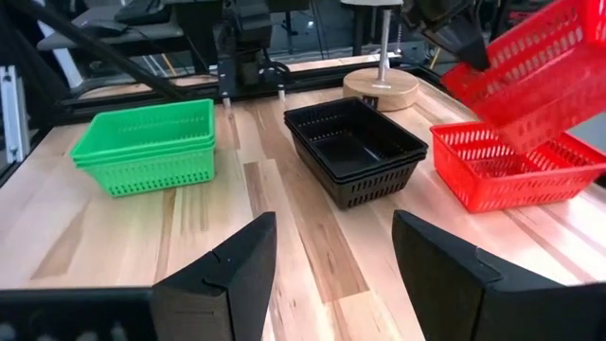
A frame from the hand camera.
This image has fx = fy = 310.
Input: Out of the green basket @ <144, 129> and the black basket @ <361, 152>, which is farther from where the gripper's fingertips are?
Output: green basket
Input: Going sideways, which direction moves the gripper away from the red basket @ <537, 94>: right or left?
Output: left
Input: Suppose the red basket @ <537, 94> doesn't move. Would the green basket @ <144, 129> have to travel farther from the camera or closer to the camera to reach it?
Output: closer
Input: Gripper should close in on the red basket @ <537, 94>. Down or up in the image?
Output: up
